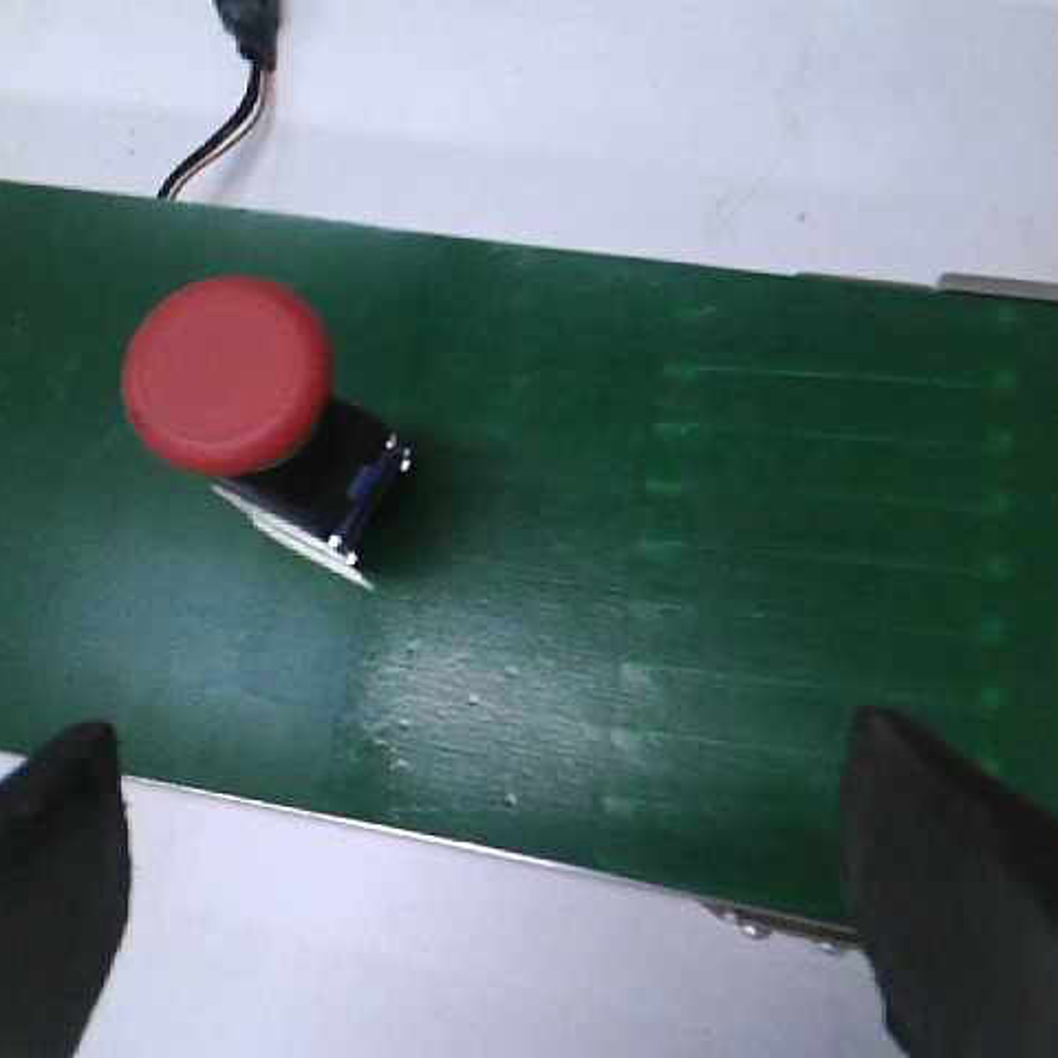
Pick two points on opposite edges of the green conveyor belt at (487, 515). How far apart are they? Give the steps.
Real size ≈ 14.3 cm
Edges: (450, 835), (519, 248)
Size in pixels = √((519 - 450)² + (835 - 248)²) = 591 px
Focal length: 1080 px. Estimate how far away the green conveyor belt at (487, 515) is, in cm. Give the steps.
Depth = focal length × real size / size in pixels = 1080 × 14.3 / 591 = 26.1 cm
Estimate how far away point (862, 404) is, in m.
0.256
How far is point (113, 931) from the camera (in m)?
0.109
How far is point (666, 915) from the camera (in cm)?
29.4
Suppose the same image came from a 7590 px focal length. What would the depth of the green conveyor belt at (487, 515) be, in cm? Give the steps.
Depth = focal length × real size / size in pixels = 7590 × 14.3 / 591 = 183.6 cm
